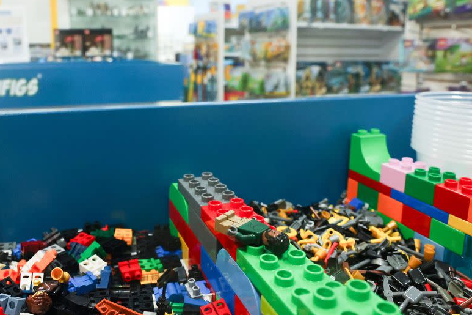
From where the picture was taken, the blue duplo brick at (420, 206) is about 46.3 centimetres away.
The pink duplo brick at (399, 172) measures 2.9 centimetres across.
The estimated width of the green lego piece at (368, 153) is 3.6 centimetres.
